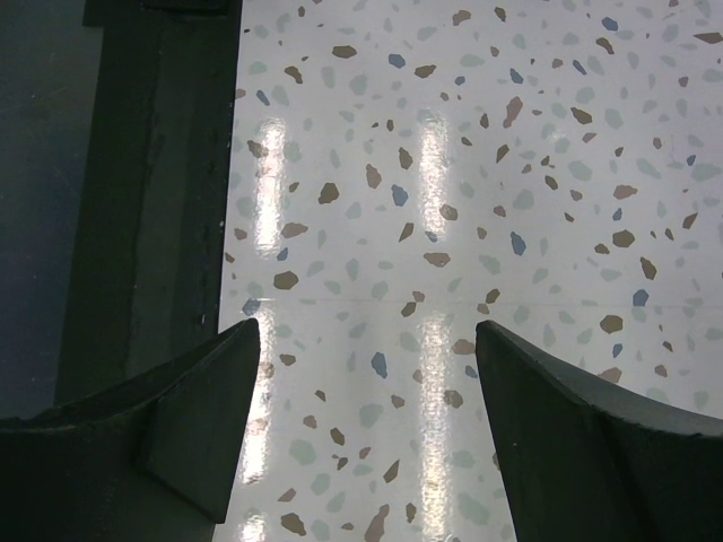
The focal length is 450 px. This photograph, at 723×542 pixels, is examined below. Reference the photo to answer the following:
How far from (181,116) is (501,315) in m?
0.30

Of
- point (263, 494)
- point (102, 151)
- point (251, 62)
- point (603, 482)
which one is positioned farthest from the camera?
point (251, 62)

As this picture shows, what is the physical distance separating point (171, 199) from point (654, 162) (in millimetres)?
400

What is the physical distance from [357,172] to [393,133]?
0.149 feet

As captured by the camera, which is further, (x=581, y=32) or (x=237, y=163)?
(x=581, y=32)

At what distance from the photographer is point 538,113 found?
37.6 cm

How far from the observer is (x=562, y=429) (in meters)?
0.08

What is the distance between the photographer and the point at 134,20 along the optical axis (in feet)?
1.21

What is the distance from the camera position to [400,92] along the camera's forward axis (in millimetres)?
375

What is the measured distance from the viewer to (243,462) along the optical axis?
1.058 feet

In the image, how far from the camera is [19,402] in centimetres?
31.7

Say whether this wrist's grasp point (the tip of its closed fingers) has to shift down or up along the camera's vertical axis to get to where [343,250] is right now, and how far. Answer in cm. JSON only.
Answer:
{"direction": "up", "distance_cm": 4.0}

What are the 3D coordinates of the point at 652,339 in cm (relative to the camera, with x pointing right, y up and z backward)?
(22.3, -4.9, -34.9)

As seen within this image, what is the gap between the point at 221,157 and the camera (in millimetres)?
357

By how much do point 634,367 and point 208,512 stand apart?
344 millimetres

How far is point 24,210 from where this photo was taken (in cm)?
34.0

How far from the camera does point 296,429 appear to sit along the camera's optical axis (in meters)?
0.33

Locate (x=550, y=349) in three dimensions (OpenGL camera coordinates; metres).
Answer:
(0.140, -0.056, -0.345)

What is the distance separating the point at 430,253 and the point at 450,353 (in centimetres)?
8.0

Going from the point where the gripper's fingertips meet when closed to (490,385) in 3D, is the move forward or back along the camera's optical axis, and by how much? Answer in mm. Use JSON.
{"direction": "back", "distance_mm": 19}

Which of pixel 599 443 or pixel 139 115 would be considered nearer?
pixel 599 443

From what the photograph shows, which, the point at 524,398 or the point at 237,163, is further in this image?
the point at 237,163

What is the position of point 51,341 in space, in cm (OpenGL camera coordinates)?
(-23.6, -4.7, -32.4)

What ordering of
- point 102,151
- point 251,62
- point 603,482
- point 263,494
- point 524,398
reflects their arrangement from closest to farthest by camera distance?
point 603,482
point 524,398
point 263,494
point 102,151
point 251,62

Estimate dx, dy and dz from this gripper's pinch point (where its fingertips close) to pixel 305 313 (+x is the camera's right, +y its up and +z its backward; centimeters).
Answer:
(-4.8, -0.9, -19.2)

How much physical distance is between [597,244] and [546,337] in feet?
0.29

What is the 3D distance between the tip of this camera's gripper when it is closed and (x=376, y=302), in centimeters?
19.6
